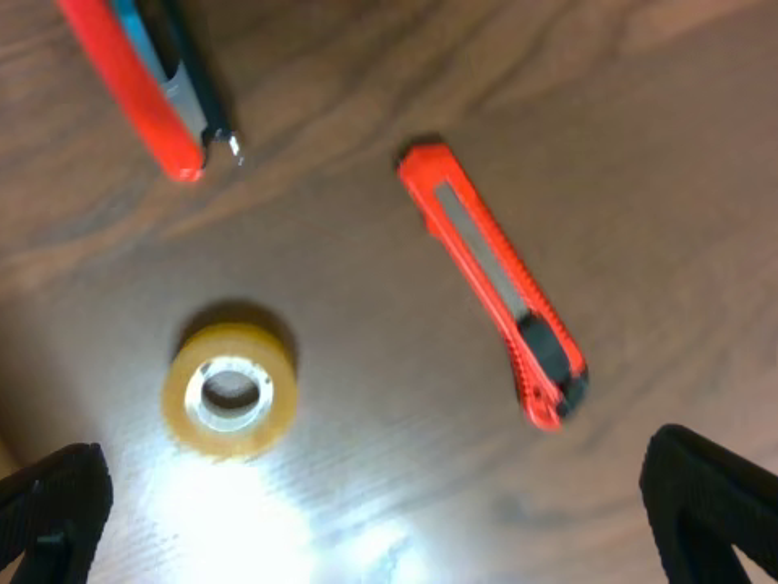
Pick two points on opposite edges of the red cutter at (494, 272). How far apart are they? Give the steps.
Physical size ≈ 14.5 cm
Edge pixels: (425, 143), (570, 413)
Apparent size = √((570 − 425)² + (413 − 143)²) = 306 px
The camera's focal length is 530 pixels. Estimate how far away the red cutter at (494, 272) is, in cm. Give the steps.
Distance from the camera = focal length × physical size ÷ apparent size = 530 × 14.5 ÷ 306 = 25.1 cm
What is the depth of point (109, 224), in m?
0.216
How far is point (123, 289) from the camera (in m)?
0.221
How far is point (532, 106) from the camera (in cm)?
23.5
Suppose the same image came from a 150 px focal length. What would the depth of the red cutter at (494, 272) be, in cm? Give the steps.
Distance from the camera = focal length × physical size ÷ apparent size = 150 × 14.5 ÷ 306 = 7.1 cm
